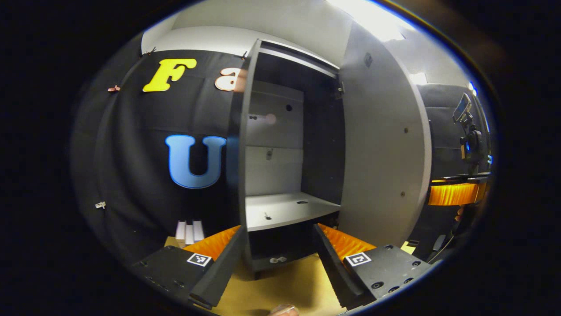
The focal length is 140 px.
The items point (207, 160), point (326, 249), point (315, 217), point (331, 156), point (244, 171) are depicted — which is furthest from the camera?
point (207, 160)

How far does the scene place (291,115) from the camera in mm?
694

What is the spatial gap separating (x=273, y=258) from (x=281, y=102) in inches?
30.87

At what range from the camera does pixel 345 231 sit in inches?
16.58

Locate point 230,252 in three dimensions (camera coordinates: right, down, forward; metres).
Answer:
(-0.042, 0.091, 0.089)

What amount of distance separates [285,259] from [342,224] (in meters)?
0.26

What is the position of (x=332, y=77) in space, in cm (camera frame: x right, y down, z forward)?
(21.8, -38.1, 46.9)

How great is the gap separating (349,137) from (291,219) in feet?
1.19

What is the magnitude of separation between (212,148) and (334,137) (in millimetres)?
579

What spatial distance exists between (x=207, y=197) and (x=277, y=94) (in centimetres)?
71.2

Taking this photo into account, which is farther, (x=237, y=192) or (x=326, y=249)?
(x=237, y=192)

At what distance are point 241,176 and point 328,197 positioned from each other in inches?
16.29

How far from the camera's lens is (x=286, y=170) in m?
0.68

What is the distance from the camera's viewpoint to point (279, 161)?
663 mm

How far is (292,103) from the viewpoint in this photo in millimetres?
694

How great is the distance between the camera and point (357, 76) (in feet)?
1.26

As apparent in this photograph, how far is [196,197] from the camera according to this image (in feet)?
2.01

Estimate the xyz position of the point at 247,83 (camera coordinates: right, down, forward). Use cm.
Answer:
(-7.7, -20.0, 28.4)

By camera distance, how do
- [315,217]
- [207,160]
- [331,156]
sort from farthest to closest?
[207,160], [331,156], [315,217]

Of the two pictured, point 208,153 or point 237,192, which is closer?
point 237,192

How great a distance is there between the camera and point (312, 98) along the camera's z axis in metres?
0.65

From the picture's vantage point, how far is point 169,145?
546 millimetres
